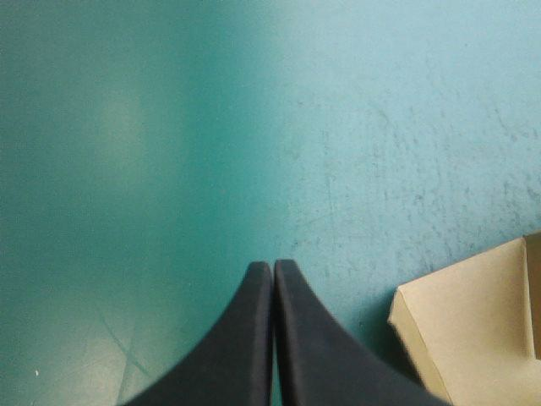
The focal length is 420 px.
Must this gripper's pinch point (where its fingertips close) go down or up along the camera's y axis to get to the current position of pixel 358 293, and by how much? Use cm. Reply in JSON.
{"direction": "down", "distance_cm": 5.7}

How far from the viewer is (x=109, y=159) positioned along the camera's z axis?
386 millimetres

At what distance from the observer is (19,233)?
366 mm

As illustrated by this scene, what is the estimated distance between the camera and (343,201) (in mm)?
360

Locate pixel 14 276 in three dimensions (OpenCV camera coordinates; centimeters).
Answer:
(-21.2, 7.9, 35.4)

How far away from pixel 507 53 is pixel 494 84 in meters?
0.038

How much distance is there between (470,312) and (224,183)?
0.730ft

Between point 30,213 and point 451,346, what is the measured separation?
1.192ft

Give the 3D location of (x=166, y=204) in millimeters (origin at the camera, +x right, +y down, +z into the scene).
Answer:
(-88, 19, 368)

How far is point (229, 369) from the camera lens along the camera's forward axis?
68 mm

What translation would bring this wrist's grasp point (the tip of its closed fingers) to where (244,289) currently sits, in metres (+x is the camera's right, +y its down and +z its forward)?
(-0.007, -0.006, -0.022)

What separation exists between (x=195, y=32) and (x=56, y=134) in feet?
0.554

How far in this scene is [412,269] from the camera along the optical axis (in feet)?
1.107

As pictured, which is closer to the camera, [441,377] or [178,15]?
[441,377]

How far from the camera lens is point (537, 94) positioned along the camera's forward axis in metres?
0.385

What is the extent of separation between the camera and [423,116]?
15.11 inches

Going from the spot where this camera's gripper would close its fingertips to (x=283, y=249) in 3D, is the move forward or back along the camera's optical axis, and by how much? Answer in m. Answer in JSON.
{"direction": "forward", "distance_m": 0.229}

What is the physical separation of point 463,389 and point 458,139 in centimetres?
20.3

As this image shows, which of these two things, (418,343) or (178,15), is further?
(178,15)

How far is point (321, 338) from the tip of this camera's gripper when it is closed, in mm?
43

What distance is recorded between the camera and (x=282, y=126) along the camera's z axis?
388 mm

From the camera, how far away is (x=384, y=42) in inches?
16.28

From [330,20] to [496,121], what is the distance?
0.185 meters

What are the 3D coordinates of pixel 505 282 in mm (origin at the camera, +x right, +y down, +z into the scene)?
(185, 78, 330)
